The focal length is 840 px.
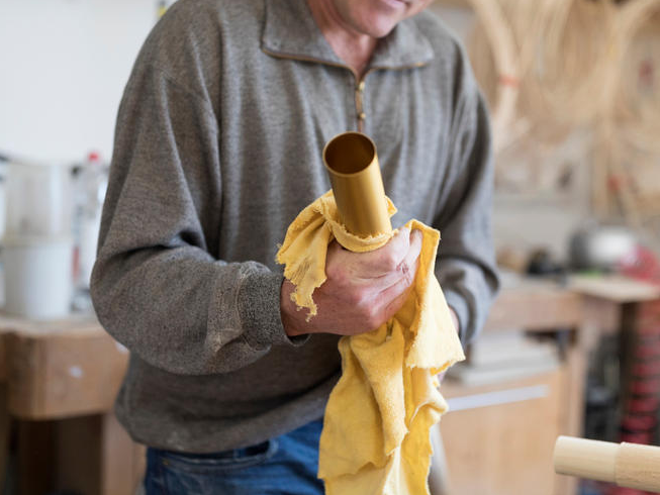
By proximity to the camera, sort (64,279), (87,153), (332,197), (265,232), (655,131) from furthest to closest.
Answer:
(655,131), (87,153), (64,279), (265,232), (332,197)

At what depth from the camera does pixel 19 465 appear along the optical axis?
2.23m

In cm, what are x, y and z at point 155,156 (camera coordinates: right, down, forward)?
(-19, -10, 94)

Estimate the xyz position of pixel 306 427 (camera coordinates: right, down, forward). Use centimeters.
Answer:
(-3, 23, 108)

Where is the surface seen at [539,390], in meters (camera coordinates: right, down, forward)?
(0.59, 0.41, 2.36)

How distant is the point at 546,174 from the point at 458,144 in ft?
6.73

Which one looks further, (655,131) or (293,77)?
(655,131)

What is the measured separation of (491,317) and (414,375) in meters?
1.46

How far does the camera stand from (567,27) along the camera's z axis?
2791 millimetres

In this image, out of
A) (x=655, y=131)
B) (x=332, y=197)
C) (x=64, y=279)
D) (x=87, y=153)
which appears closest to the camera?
(x=332, y=197)

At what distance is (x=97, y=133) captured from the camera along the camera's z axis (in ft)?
7.41

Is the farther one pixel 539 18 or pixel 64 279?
pixel 539 18

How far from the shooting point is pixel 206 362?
86 cm

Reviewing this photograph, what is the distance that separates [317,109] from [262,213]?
0.15m

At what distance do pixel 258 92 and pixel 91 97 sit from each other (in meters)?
1.34

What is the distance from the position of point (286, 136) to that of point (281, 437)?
37 centimetres

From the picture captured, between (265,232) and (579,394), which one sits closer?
(265,232)

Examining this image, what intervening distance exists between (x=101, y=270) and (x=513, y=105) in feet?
5.78

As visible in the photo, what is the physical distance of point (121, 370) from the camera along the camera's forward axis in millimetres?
1691

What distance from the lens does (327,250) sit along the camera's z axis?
75 centimetres

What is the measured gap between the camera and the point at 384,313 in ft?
2.61

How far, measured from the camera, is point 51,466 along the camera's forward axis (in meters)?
2.20

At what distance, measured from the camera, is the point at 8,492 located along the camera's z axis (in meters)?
2.21
